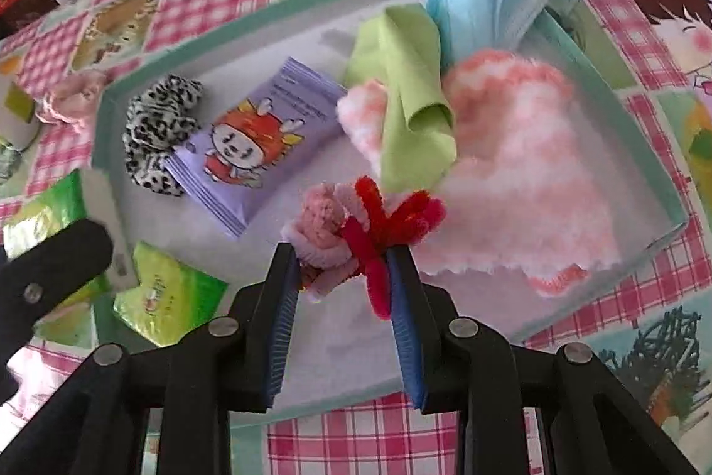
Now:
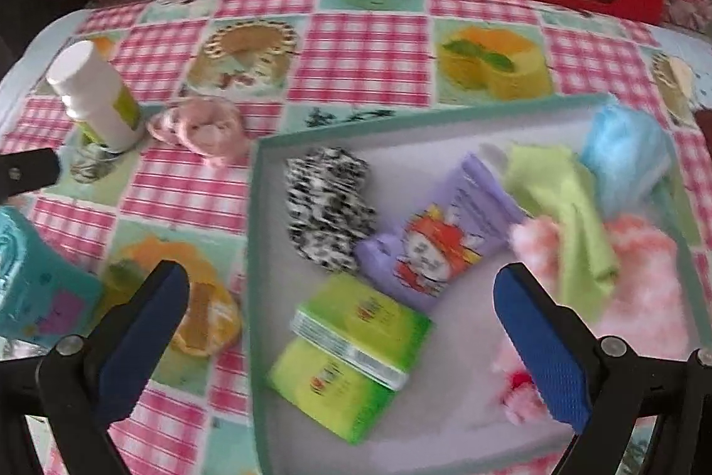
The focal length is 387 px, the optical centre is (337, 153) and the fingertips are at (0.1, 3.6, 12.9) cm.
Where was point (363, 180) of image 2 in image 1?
[188, 96]
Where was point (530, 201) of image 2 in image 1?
[363, 69]
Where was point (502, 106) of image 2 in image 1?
out of view
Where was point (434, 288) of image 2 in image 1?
[248, 176]
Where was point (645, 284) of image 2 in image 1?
[513, 131]
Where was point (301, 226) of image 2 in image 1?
[130, 155]
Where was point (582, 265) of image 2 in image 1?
[402, 117]
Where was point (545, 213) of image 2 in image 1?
[372, 75]
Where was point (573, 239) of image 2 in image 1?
[394, 91]
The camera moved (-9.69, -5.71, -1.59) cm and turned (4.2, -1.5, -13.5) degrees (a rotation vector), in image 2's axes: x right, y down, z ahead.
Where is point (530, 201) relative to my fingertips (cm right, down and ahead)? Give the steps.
Same point in image 1: (363, 69)
Lens distortion: too large to triangulate
Estimated depth ≈ 23.2 cm
Right of the camera ≈ 12.8 cm
Down from the camera ≈ 3.2 cm
Offset = (right, down, depth) - fingertips = (12.8, 3.2, 23.2) - (0.1, 3.6, 12.9) = (12.7, -0.4, 10.3) cm
Would the fingertips close on that exact spot? no
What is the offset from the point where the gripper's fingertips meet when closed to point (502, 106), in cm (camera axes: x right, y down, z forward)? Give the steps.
Same point in image 1: out of view, so can't triangulate
Estimated depth ≈ 26.7 cm
Right of the camera ≈ 12.2 cm
Down from the camera ≈ -3.5 cm
Offset = (right, down, depth) - fingertips = (12.2, -3.5, 26.7) - (0.1, 3.6, 12.9) = (12.1, -7.1, 13.8) cm
Would the fingertips close on that exact spot? no
